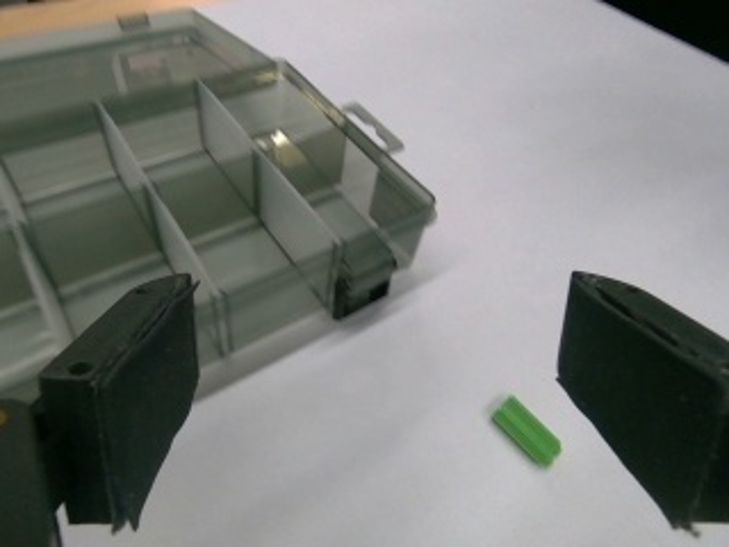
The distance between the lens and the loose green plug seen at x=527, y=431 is 18.7 centimetres.
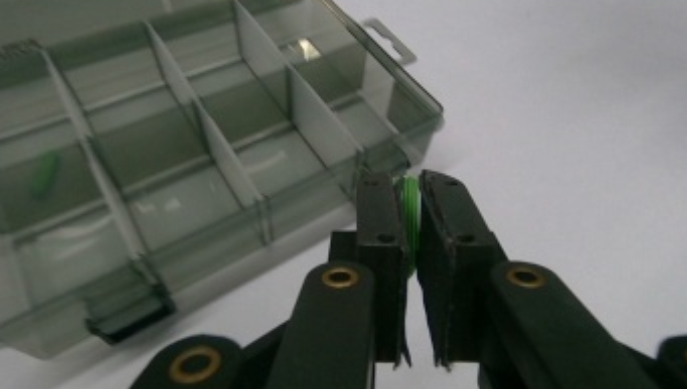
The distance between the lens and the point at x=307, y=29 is 27.9 centimetres.
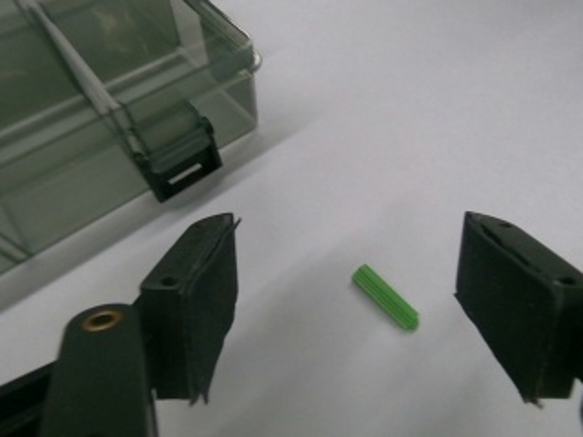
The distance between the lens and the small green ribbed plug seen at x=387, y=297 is 12.6 centimetres.
